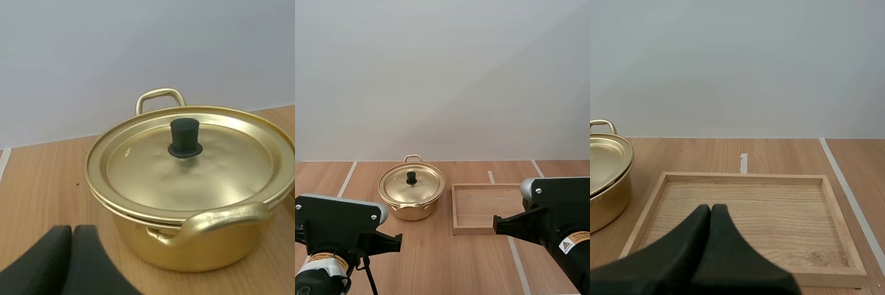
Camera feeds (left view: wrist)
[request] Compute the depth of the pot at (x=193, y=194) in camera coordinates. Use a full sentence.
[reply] The photo places the pot at (x=193, y=194) at a depth of 24.4cm.
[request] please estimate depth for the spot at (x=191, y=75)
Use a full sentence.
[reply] The distance from the camera to the spot at (x=191, y=75) is 47.2cm.
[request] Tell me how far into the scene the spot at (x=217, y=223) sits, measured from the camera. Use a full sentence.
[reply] By my estimate, the spot at (x=217, y=223) is 20.3cm from the camera.
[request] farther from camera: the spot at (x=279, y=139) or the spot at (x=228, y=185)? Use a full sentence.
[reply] As for the spot at (x=279, y=139) and the spot at (x=228, y=185), the farther away is the spot at (x=279, y=139).
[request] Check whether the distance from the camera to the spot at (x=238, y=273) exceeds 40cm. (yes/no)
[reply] no
